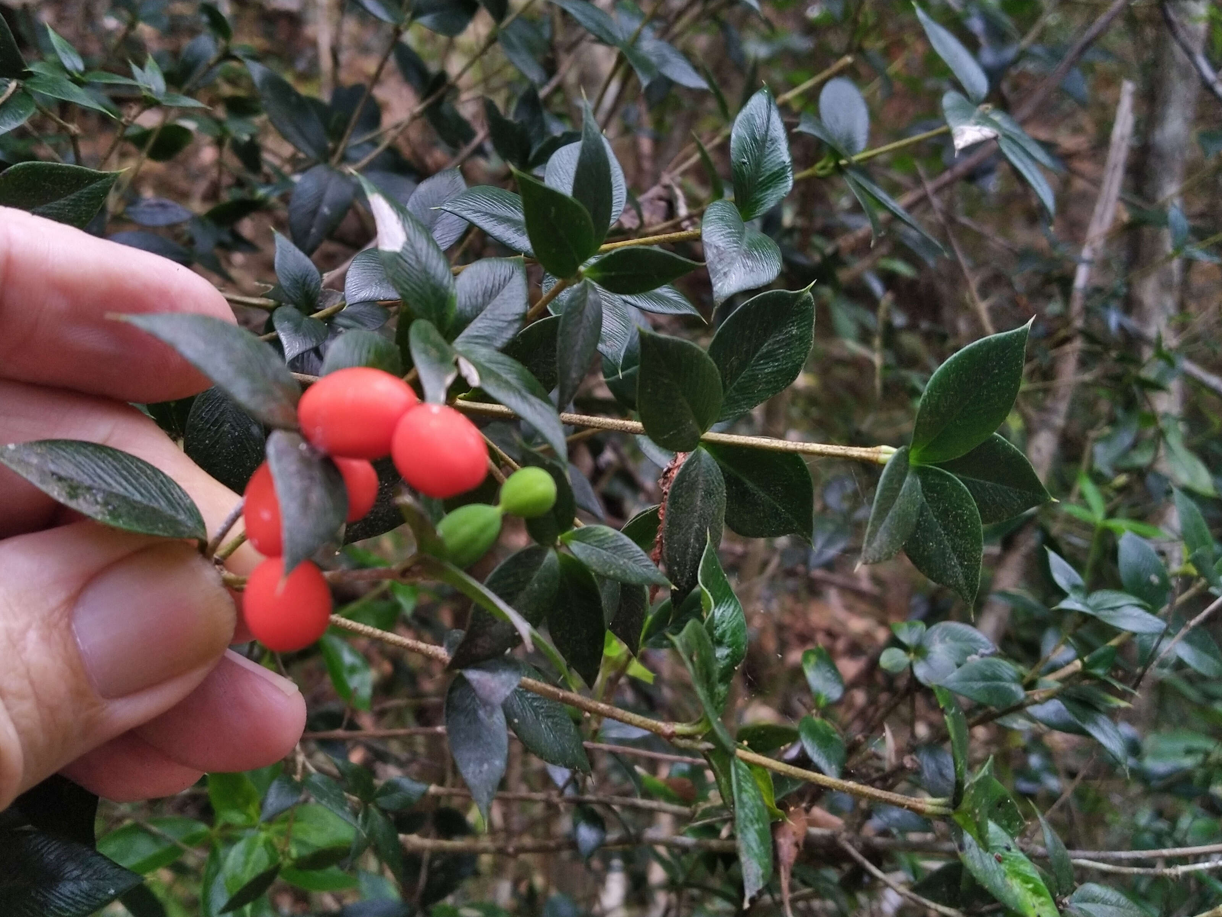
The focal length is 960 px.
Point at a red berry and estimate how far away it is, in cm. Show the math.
Location: (354, 411)
Endpoints: (301, 426), (414, 395)
Span in the image = sqrt((414 - 301)**2 + (426 - 395)**2) = 117 px
Real span ~ 1.3 cm
Depth = focal length * real span / span in the image = 960 * 1.3 / 117 = 10.7 cm
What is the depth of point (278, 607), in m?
0.11
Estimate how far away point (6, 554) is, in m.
0.15
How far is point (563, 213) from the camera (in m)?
0.13
